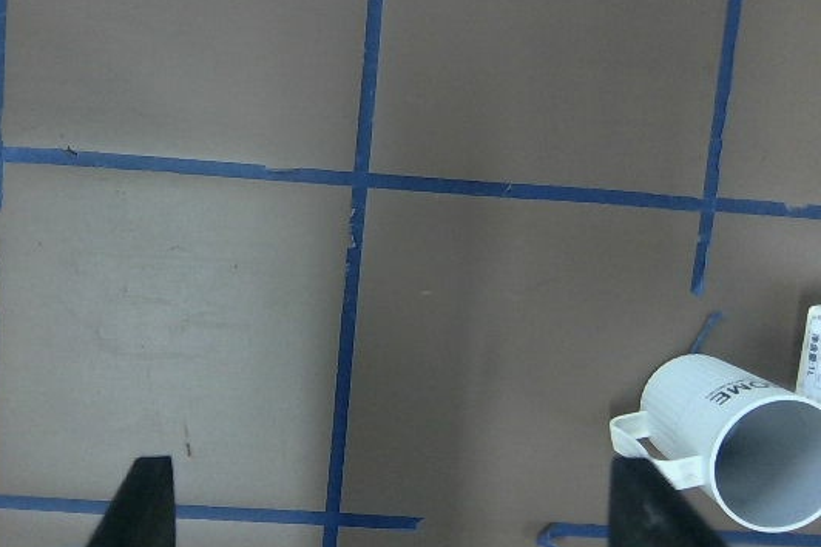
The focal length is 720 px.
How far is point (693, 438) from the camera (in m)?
0.428
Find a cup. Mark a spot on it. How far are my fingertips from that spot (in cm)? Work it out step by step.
Where the fingertips would meet: at (386, 474), depth ≈ 16.0 cm
Cup: at (723, 419), depth ≈ 41.2 cm
Ahead = object depth - fingertip depth = 41.2 - 16.0 = 25.2 cm
Right of the fingertips ≈ 21.4 cm
Down from the fingertips ≈ 5.9 cm
Total distance = sqrt(ahead^2 + right^2 + down^2) = sqrt(25.2^2 + 21.4^2 + 5.9^2) = 33.6 cm
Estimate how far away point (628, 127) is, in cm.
48.7
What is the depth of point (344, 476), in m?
0.503
